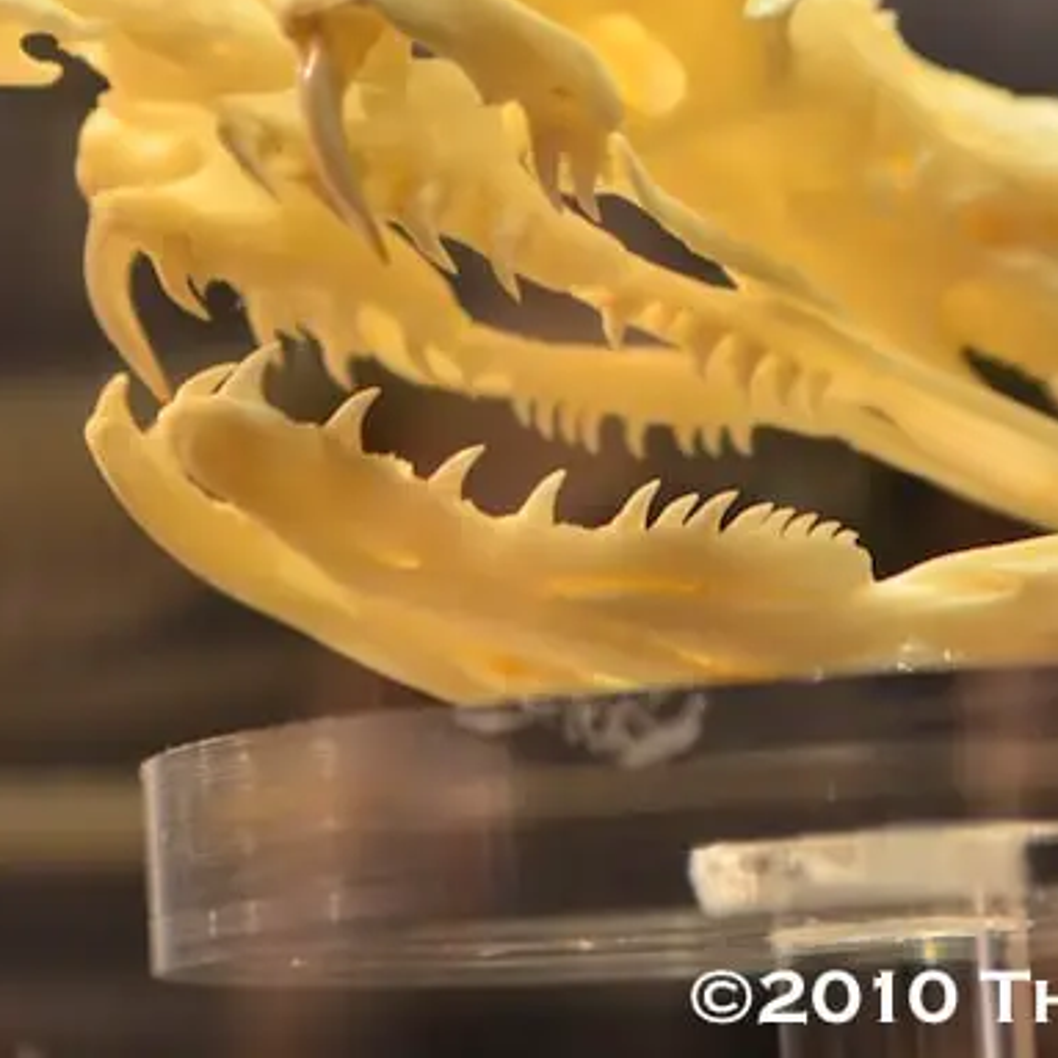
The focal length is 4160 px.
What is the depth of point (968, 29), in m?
0.26
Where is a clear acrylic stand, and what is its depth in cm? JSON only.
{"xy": [758, 835], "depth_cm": 18.3}
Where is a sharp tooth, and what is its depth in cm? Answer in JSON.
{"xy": [332, 139], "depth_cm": 19.4}
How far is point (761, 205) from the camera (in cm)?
21.6
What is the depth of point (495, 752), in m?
0.19
